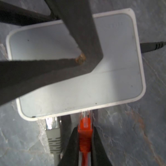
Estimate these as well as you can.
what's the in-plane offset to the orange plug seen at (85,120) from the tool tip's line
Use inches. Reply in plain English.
The in-plane displacement between the gripper axis and the orange plug seen at (85,120) amounts to 0.1 in right and 0.7 in up.
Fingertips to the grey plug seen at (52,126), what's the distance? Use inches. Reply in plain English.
Right now, the grey plug seen at (52,126) is 1.2 in from the gripper tips.
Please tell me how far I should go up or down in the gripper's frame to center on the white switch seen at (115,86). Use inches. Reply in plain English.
For the arm to point straight at the white switch seen at (115,86), its up/down shift in the gripper's own frame is 1.9 in up.
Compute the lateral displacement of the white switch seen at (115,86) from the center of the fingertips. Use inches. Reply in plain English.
The off-center distance of the white switch seen at (115,86) from the gripper centerline is 1.1 in right.
